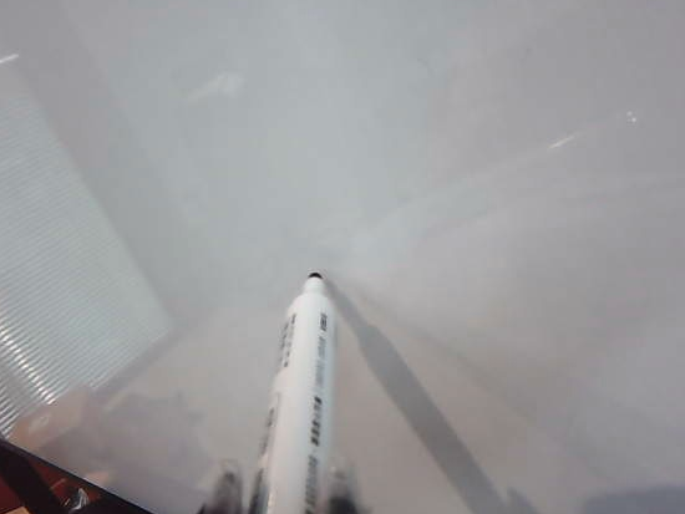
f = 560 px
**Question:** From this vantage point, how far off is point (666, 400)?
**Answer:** Roughly 13.5 centimeters

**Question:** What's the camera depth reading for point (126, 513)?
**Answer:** Roughly 55.1 centimeters

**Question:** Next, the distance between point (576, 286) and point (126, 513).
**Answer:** Roughly 55.1 centimeters

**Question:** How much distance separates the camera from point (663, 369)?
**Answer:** Roughly 13.2 centimeters

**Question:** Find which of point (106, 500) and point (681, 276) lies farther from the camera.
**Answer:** Point (106, 500)

